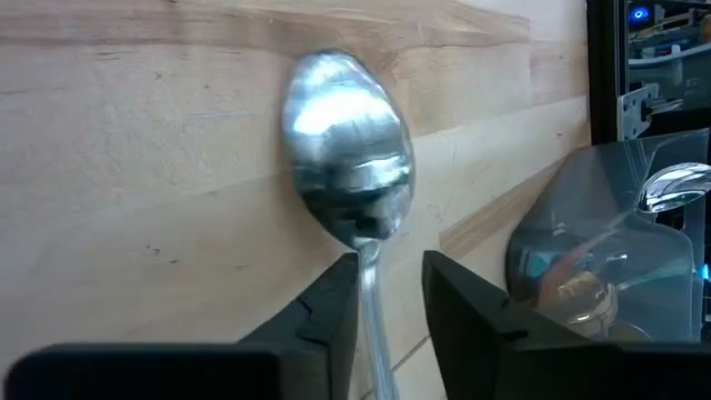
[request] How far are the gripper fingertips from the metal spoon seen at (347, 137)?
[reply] I'd put it at 4.1 cm.
